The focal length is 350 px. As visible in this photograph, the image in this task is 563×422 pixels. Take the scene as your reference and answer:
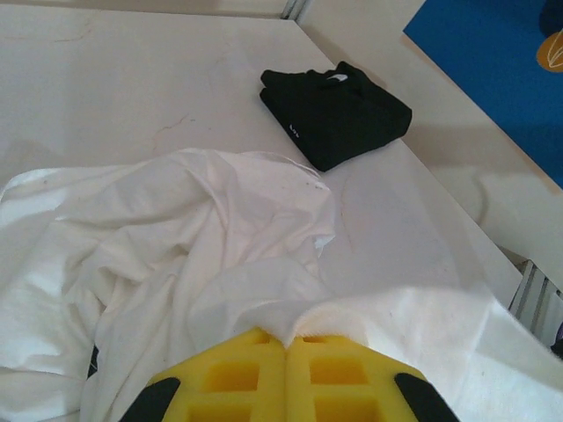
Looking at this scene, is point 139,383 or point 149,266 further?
point 149,266

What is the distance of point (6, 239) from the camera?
280 millimetres

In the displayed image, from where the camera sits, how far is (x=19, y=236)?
286mm

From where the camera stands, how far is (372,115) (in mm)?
577

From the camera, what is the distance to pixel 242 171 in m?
0.432

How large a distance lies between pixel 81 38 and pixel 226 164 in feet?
0.833

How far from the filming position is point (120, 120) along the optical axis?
1.309 ft

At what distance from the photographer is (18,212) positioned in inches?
11.56

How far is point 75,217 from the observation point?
312 millimetres

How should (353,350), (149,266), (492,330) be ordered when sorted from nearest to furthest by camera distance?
(353,350) → (492,330) → (149,266)

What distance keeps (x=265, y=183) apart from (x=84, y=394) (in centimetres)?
28.7

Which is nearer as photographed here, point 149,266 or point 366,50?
point 149,266

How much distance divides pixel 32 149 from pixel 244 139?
243 millimetres

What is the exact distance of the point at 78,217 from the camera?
0.313 metres

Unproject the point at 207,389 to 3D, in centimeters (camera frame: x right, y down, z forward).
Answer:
(-1.4, 3.2, 6.2)

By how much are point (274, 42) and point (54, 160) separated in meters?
0.480

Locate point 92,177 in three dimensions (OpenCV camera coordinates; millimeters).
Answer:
(-190, -33, 345)

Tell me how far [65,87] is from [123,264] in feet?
0.787

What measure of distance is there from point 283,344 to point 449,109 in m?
0.702

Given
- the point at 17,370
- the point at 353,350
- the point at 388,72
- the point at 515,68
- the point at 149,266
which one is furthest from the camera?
the point at 388,72

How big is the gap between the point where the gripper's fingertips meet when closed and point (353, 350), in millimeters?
25

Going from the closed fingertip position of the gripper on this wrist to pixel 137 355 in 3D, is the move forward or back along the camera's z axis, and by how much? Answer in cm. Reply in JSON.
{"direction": "forward", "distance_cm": 15.4}

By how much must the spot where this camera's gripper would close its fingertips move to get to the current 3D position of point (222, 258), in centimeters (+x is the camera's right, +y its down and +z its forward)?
(-5.1, 0.5, 19.1)

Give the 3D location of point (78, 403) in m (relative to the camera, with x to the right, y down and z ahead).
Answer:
(-0.145, 0.137, 0.244)

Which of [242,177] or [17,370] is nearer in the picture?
[17,370]

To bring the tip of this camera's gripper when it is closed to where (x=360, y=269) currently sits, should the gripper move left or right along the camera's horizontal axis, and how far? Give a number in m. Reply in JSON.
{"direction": "right", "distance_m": 0.098}

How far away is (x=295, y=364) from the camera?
6.8 cm
